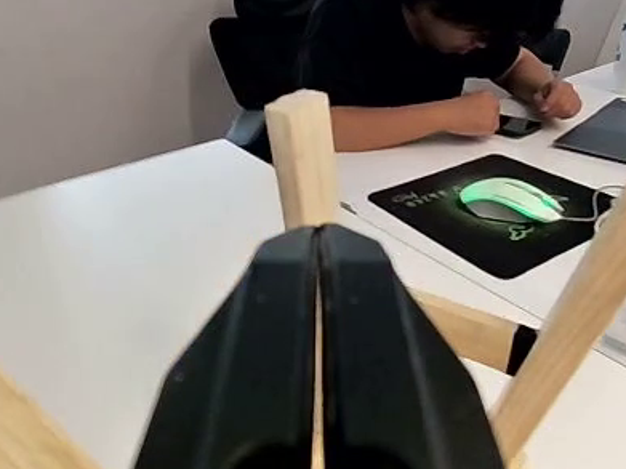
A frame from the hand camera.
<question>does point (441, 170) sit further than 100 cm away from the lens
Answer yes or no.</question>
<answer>no</answer>
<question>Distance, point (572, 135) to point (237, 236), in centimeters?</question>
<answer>59.8 cm</answer>
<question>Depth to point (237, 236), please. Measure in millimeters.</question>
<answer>603 mm</answer>
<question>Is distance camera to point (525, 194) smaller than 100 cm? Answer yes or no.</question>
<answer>yes</answer>
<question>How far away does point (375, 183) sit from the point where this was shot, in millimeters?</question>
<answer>716 mm</answer>
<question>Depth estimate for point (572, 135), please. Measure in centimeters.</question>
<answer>82.3 cm</answer>
